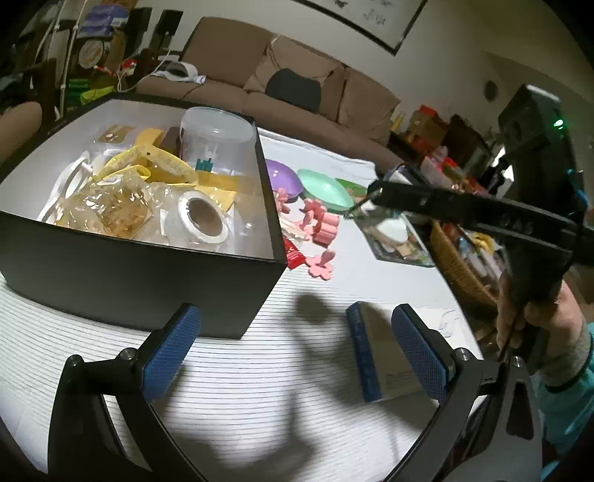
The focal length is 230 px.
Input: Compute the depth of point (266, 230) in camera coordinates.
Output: Approx. 17.2 centimetres.
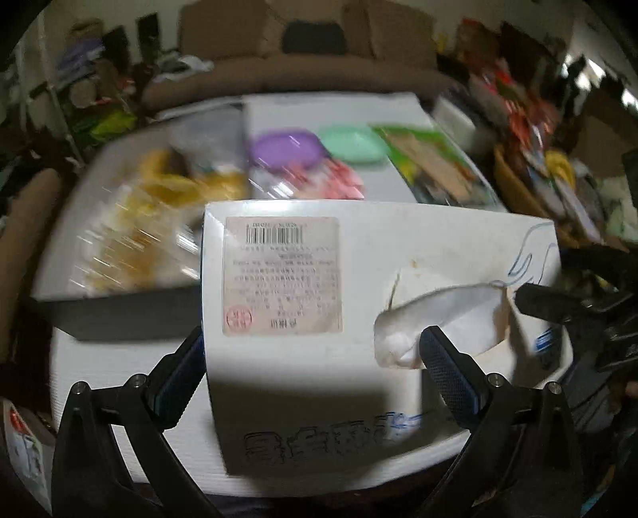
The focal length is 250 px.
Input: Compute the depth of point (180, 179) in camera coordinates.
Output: Approx. 27.7 centimetres.
